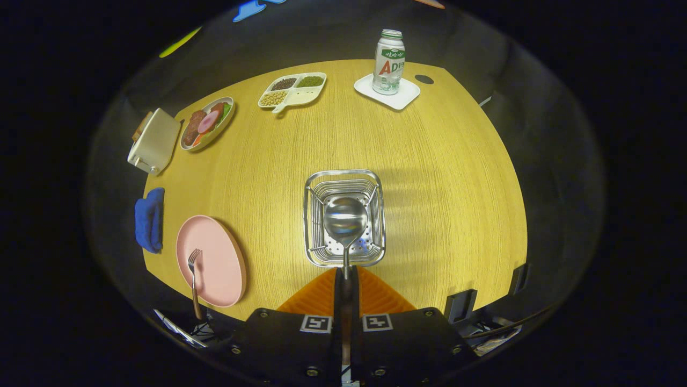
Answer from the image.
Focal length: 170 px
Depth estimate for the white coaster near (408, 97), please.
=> 31.4 centimeters
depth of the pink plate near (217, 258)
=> 23.0 centimeters
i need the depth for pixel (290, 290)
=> 21.7 centimeters
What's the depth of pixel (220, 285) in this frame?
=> 21.3 centimeters
